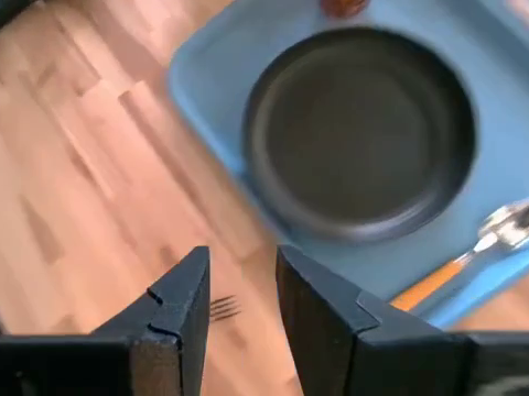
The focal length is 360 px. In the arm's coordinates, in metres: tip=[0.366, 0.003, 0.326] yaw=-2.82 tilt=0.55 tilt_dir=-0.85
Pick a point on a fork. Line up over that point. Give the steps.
Fork: pixel (224, 306)
Spot straight below the gripper: (287, 254)
Error right in the image ≈ -0.077 m
Error up in the image ≈ -0.063 m
Image right, in the arm's axes = (cos(yaw), sin(yaw)) = (cos(-2.82), sin(-2.82)) = (-0.949, -0.316)
Image up, in the arm's axes = (-sin(yaw), cos(yaw)) = (0.316, -0.949)
Move = error right × image right + error up × image up = -0.077 × (-0.949, -0.316) + (-0.063) × (0.316, -0.949) = (0.053, 0.084) m
New position = tip + move = (0.366, 0.003) + (0.053, 0.084) = (0.419, 0.087) m
Distance to move = √(0.053² + 0.084²) = 0.099 m
Lined up before the move (within 0.02 m)? 0.099 ≥ 0.02, so no
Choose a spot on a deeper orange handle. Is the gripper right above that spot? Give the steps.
Deeper orange handle: pixel (412, 296)
Spot straight below the gripper: (287, 254)
Error right in the image ≈ 0.136 m
Error up in the image ≈ -0.045 m
Image right, in the arm's axes = (cos(yaw), sin(yaw)) = (cos(-2.82), sin(-2.82)) = (-0.949, -0.316)
Image up, in the arm's axes = (-sin(yaw), cos(yaw)) = (0.316, -0.949)
Move = error right × image right + error up × image up = 0.136 × (-0.949, -0.316) + (-0.045) × (0.316, -0.949) = (-0.143, 0.000) m
New position = tip + move = (0.366, 0.003) + (-0.143, 0.000) = (0.223, 0.003) m
Distance to move = √((-0.143)² + 0.000²) = 0.143 m
Lined up (within 0.02 m)? 0.143 ≥ 0.02, so no
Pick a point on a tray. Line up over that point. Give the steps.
Tray: pixel (222, 59)
Spot straight below the gripper: (287, 254)
Error right in the image ≈ -0.076 m
Error up in the image ≈ 0.253 m
Image right, in the arm's axes = (cos(yaw), sin(yaw)) = (cos(-2.82), sin(-2.82)) = (-0.949, -0.316)
Image up, in the arm's axes = (-sin(yaw), cos(yaw)) = (0.316, -0.949)
Move = error right × image right + error up × image up = -0.076 × (-0.949, -0.316) + 0.253 × (0.316, -0.949) = (0.152, -0.216) m
New position = tip + move = (0.366, 0.003) + (0.152, -0.216) = (0.518, -0.213) m
Distance to move = √(0.152² + (-0.216)²) = 0.264 m
Lined up before the move (within 0.02 m)? 0.264 ≥ 0.02, so no
